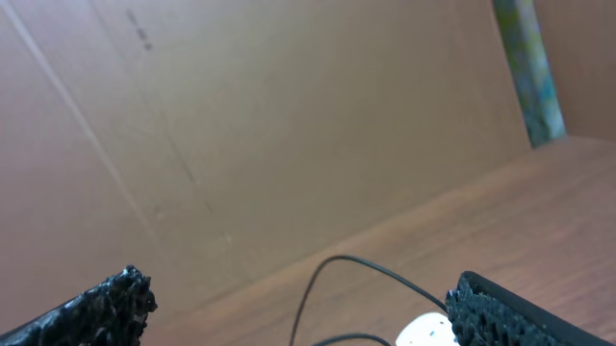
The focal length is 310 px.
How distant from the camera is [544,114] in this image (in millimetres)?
655

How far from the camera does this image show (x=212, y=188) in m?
0.64

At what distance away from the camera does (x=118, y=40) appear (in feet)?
1.88

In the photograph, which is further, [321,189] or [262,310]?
[321,189]

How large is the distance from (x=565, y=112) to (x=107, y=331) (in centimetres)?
80.8

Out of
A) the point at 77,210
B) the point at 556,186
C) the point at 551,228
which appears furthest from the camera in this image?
the point at 77,210

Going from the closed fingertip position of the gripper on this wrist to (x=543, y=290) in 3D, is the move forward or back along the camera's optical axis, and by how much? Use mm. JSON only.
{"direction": "forward", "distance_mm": 257}

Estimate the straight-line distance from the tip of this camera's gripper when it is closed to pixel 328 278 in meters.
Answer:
0.49

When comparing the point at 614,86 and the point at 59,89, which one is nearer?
the point at 614,86

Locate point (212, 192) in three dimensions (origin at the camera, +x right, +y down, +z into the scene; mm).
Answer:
(-191, 43, 642)

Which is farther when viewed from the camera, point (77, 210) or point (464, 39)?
point (77, 210)

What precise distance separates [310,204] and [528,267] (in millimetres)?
382

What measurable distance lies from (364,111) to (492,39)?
0.28 metres

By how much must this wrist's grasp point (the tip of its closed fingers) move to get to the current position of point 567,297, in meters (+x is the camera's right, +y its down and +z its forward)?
(0.282, 0.100, 0.237)

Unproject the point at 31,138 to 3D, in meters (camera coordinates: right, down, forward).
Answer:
(-0.536, -0.065, 0.606)

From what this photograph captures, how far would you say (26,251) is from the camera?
0.65 metres

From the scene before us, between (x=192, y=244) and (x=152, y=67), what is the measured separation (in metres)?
0.36

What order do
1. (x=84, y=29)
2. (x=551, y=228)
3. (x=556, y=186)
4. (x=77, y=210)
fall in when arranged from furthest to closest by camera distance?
1. (x=77, y=210)
2. (x=84, y=29)
3. (x=556, y=186)
4. (x=551, y=228)

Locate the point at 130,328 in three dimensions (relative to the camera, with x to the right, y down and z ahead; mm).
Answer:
(-47, 42, 84)

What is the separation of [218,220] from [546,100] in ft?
2.38

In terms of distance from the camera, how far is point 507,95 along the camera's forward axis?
2.044 ft

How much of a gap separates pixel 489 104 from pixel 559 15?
7.06 inches

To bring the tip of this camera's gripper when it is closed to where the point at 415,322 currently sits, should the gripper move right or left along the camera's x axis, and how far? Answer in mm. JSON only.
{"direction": "right", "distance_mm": 128}

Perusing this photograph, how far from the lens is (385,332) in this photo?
39.9cm

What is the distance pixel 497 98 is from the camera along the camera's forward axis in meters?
0.62

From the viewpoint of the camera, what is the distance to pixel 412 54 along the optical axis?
0.60m

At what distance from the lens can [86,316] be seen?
0.220ft
